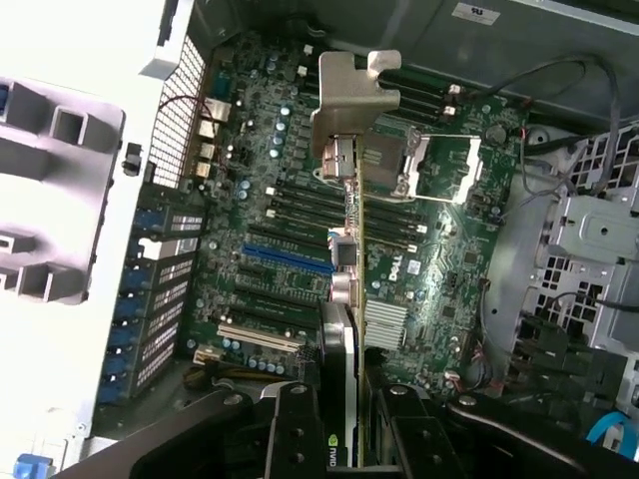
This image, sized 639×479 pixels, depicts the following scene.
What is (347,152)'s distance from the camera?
0.14m

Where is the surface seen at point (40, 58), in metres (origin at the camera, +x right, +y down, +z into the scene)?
(-0.281, -0.188, 0.392)

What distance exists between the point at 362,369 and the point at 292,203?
267mm

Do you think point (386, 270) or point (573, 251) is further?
point (386, 270)

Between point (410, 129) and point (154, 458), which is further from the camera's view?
point (410, 129)

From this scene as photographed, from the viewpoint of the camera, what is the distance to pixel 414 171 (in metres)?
0.38

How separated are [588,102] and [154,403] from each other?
0.46 meters

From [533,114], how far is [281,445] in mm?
435

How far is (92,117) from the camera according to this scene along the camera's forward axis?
1.182 ft

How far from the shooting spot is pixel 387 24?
1.051 feet

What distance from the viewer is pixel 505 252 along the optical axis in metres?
0.41

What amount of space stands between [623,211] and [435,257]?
0.519 feet

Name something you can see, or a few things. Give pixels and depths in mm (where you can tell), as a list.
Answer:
- gpu [350,250]
- motherboard [259,159]: 383 mm
- open CPU socket [433,165]: 390 mm

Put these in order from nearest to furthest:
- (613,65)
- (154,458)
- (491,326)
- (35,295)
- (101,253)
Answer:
1. (154,458)
2. (101,253)
3. (613,65)
4. (35,295)
5. (491,326)

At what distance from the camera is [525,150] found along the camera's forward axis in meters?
0.40

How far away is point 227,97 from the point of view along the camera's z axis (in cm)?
37.4

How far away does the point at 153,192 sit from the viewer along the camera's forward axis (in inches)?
11.34

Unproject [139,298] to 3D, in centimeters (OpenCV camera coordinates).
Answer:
(-12.7, 3.9, 27.7)
